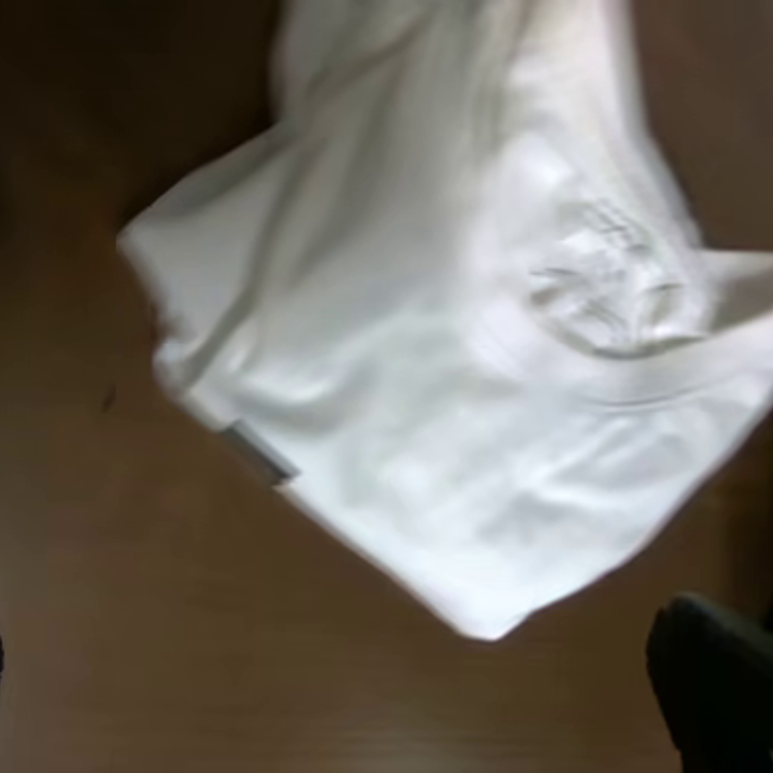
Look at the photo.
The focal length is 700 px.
Estimate the left/right move needed to align the gripper with the white cloth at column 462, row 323. Answer: 4.0 cm right
Estimate how much forward motion is left before the fingertips come level with the white cloth. Answer: 12.0 cm
